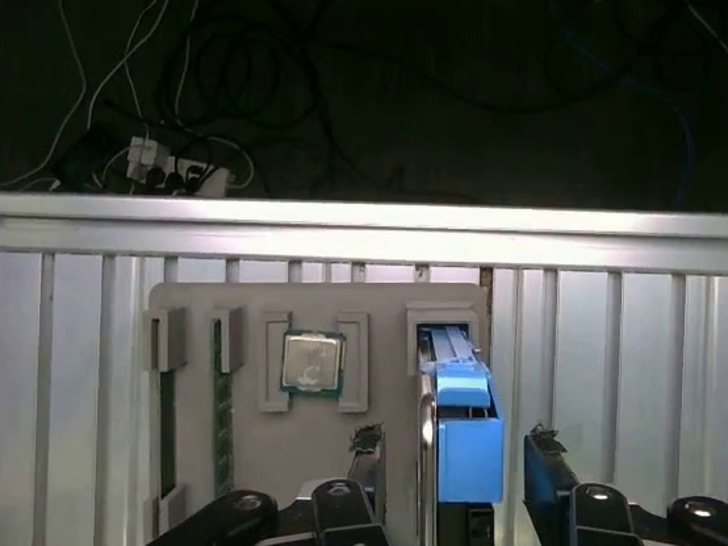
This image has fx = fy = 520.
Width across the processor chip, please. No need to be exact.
36 mm.
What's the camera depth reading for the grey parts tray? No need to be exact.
312 mm.
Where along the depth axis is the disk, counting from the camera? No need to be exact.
163 mm.
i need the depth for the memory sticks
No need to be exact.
298 mm.
